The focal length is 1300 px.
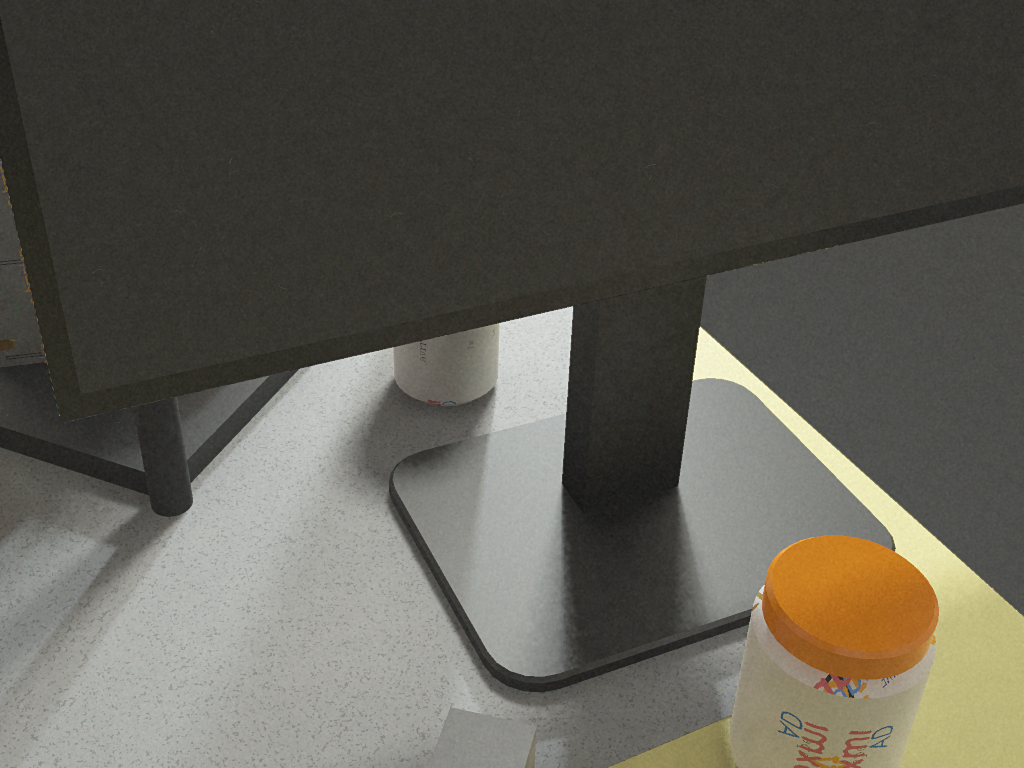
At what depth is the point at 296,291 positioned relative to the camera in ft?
1.624

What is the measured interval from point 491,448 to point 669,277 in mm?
165

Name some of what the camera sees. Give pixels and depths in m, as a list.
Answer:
- monitor [492, 206]: 0.511 m

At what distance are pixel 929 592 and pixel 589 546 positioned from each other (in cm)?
18.6

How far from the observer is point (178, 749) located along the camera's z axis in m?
0.542

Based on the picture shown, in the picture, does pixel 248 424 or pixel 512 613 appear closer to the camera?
pixel 512 613

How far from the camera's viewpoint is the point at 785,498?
665mm

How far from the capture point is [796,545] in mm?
509

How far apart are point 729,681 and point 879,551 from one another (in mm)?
109

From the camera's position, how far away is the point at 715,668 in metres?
0.586

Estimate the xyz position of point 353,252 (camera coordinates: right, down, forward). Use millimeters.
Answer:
(-61, -50, 496)

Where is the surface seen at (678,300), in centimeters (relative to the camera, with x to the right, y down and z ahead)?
(7.7, -3.8, 59.6)

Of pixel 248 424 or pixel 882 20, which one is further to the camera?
pixel 248 424

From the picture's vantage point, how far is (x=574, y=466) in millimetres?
648

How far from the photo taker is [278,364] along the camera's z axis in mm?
511

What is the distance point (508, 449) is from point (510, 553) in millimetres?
79

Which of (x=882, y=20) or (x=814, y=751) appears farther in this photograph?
(x=882, y=20)

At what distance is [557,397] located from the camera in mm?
746
